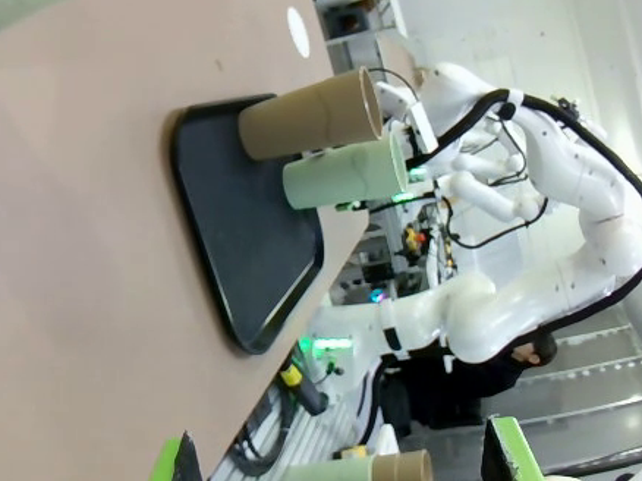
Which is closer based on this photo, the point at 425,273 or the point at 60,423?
the point at 60,423

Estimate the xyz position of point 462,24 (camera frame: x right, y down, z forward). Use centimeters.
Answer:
(141.9, -216.4, 494.8)

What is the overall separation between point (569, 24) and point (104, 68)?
532.3cm

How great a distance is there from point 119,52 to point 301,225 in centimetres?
40.2

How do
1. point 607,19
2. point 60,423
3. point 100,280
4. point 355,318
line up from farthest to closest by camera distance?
point 607,19
point 355,318
point 100,280
point 60,423

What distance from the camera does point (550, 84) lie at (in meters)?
4.808

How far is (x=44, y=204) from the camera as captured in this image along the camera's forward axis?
31.8 centimetres

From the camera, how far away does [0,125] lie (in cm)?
28.8

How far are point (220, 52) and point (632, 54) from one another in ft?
12.332

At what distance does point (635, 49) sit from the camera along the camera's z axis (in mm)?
3221

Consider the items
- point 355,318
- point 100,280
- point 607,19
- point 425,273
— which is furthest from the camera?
point 607,19

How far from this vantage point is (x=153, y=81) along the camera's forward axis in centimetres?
46.5

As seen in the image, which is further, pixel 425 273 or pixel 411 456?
pixel 425 273

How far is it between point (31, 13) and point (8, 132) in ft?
0.395

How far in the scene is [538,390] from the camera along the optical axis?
4096mm

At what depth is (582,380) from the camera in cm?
398.3

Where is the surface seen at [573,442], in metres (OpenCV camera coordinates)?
(1.851, 1.461, 3.422)

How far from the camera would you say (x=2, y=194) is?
0.934 ft

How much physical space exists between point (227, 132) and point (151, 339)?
0.280m

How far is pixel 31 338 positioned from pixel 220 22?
47.7 centimetres

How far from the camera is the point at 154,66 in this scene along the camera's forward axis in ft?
1.553

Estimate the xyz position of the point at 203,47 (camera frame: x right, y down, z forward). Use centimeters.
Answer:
(-13.4, -22.1, 57.6)

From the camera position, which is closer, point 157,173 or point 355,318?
point 157,173
